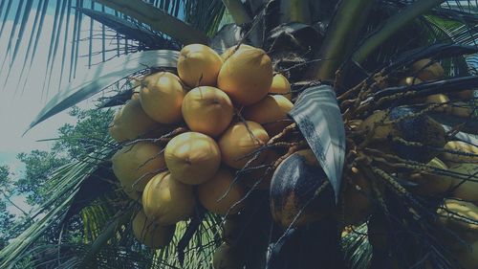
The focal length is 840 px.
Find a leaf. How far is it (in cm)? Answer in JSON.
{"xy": [103, 78], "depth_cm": 281.0}
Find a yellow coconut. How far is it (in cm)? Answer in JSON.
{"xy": [246, 76], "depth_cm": 276.8}
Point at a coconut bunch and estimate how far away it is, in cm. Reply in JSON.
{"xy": [199, 136], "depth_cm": 271.5}
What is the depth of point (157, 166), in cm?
284.8
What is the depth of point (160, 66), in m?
2.961
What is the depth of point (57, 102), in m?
2.708
